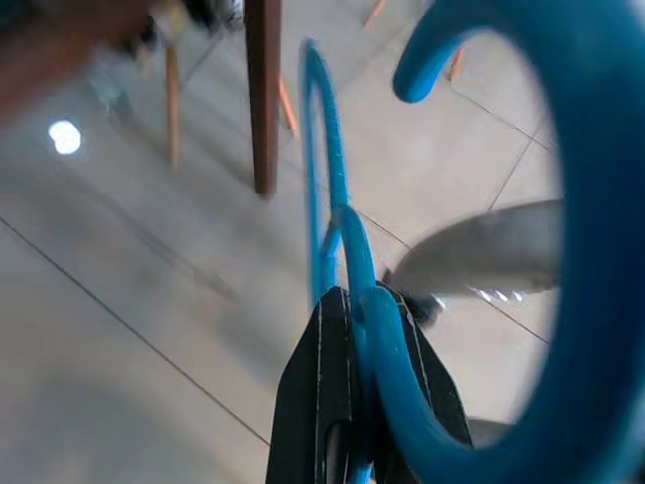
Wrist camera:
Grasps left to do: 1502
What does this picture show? A black gripper holds a glossy blue curved object above a pale tiled floor, with wooden furniture legs and a blurry grey shape in the background.
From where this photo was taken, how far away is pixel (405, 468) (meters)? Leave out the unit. 0.061
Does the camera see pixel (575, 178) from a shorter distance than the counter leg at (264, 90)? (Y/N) Y
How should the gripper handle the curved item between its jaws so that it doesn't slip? Keep a firm, steady grip on its shaft and move slowly so that its curved end doesn't catch on anything.
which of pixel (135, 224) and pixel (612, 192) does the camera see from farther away pixel (135, 224)
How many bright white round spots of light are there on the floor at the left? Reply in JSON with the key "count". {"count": 1}
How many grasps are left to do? There are 1502 grasps left to do.
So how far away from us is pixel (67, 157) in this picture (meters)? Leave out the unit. 0.937
